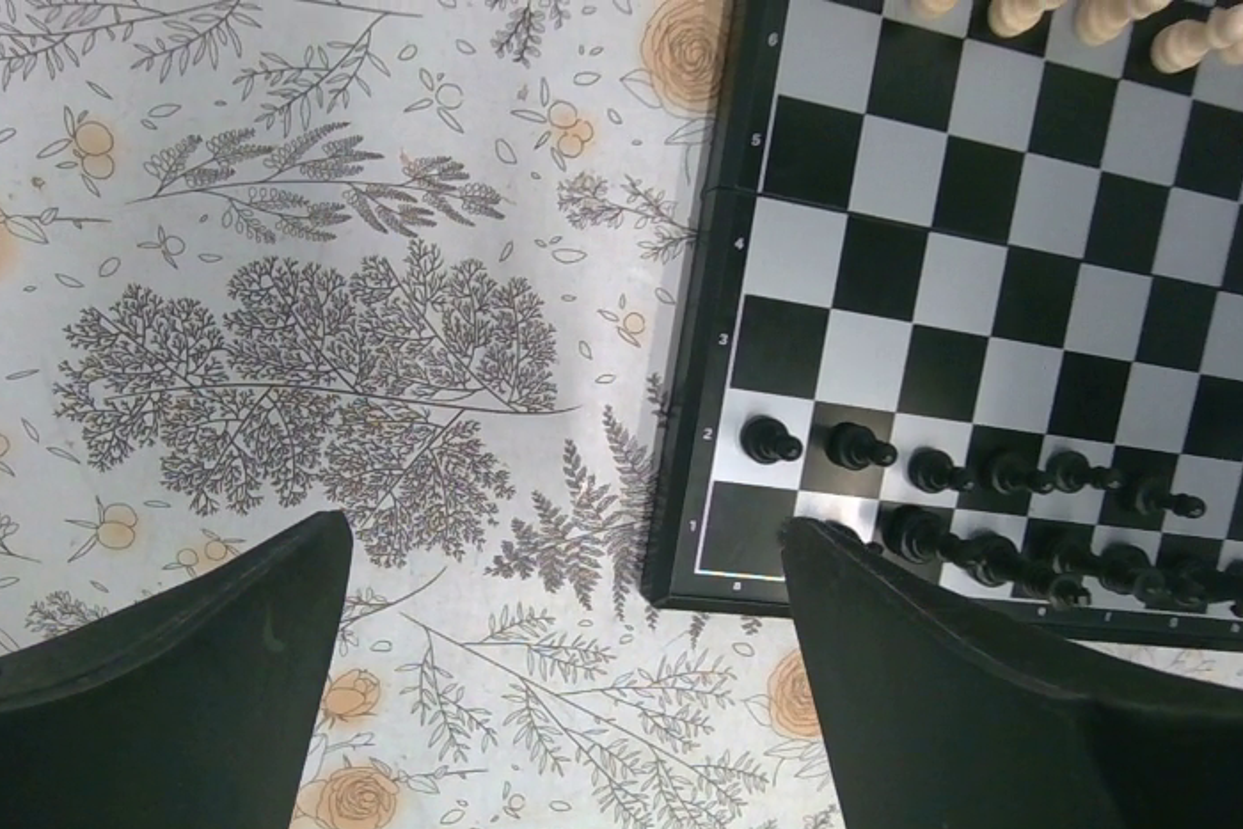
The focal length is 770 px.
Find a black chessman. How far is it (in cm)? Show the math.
Pixel: (856, 451)
Edges: (828, 440), (897, 457)
Apparent size = √((897 - 828)² + (457 - 440)²) = 71 px
True size ≈ 2.4 cm
Depth = focal length · true size / apparent size = 770 · 2.4 / 71 = 26.0 cm
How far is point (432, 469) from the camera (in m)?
0.256
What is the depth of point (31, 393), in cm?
22.9
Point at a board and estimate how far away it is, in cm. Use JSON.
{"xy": [1013, 252], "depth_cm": 26.7}
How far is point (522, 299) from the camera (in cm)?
25.4
